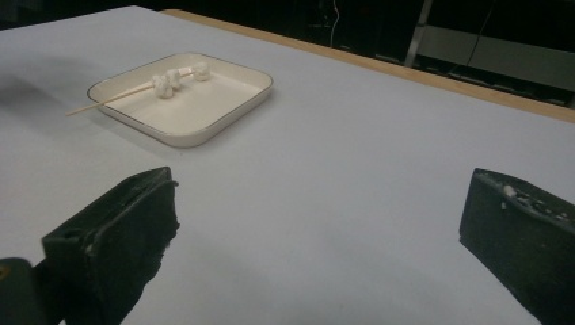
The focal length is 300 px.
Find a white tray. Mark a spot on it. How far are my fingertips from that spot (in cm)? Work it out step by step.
Where the fingertips would meet: pixel (310, 179), depth: about 11.2 cm
White tray: pixel (182, 118), depth: about 29.2 cm
Ahead = object depth - fingertip depth = 29.2 - 11.2 = 18.0 cm
Right of the fingertips: about -11.3 cm
Down from the fingertips: about -5.0 cm
Straight-line distance = sqrt(ahead^2 + right^2 + down^2) = sqrt(18.0^2 + (-11.3)^2 + (-5.0)^2) = 21.8 cm
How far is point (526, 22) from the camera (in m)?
1.323
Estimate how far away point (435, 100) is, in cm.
35.0
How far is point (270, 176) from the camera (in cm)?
23.6
